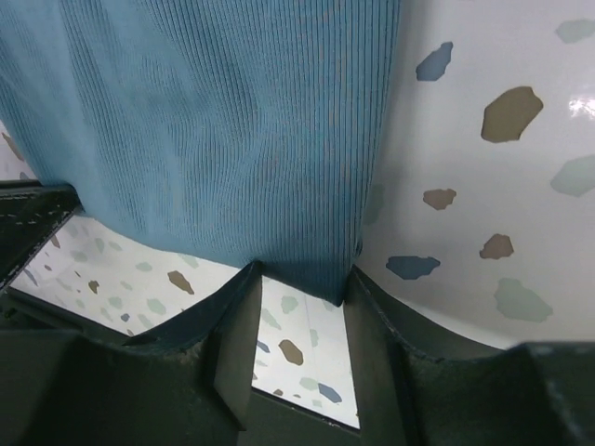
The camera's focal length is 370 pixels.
Checking: how far is the spot at pixel (73, 63) from my camera right now?
~14.7 cm
So is the spot at pixel (74, 23) further from the camera than 29 cm, would you say? Answer yes or no.
No
Based on this photo, what's the distance between the spot at pixel (481, 282) and the spot at pixel (24, 249)?
~21.7 cm
What distance separates the spot at pixel (489, 200) from the camera?
~11.0 cm
